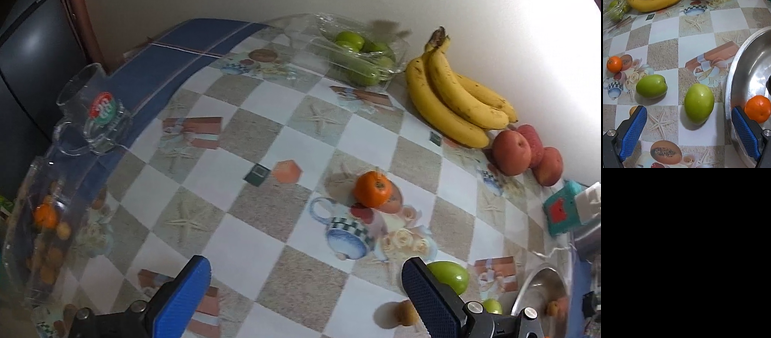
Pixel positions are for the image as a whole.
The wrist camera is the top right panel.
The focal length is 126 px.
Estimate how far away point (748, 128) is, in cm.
7.8
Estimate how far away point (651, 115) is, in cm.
19.4
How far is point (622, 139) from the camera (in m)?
0.065
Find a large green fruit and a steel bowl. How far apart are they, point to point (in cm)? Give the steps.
Large green fruit: pixel (699, 104), depth ≈ 14.8 cm
Steel bowl: pixel (732, 89), depth ≈ 14.7 cm
Gap across the image ≈ 4.4 cm
Depth gap = 14.8 - 14.7 = 0.1 cm
Distance = √(gap across the image² + depth gap²) = √(4.4² + 0.1²) = 4.4 cm
